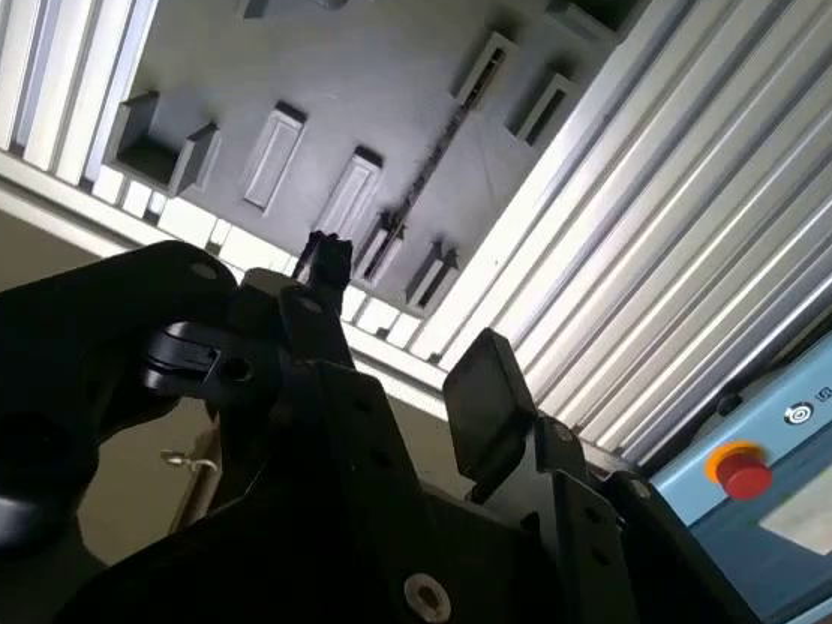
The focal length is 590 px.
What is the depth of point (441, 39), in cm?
29.4
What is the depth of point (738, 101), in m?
0.313
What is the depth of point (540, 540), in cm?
9.0
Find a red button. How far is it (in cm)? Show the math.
Position in the image: (742, 470)
Edges: (744, 452), (744, 498)
Size in the image = 498 - 452 = 46 px
Physical size: about 2.9 cm
Depth = focal length * physical size / size in the image = 590 * 2.9 / 46 = 37.2 cm
